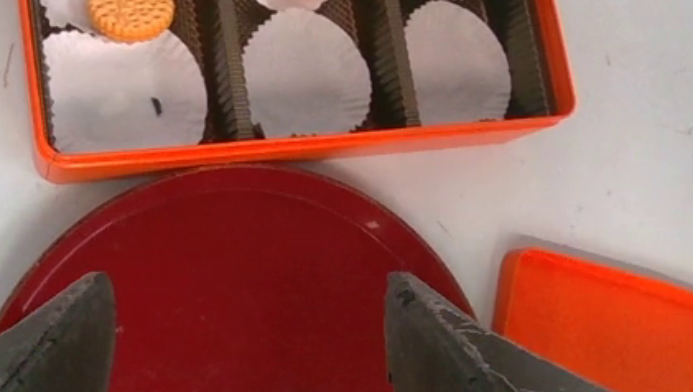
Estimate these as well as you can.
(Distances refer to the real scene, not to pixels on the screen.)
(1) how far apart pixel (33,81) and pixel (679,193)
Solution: About 46.6 centimeters apart.
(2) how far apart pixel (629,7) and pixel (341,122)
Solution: About 27.6 centimeters apart.
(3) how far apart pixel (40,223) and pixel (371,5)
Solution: About 23.7 centimeters apart.
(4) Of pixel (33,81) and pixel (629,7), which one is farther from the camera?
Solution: It would be pixel (629,7).
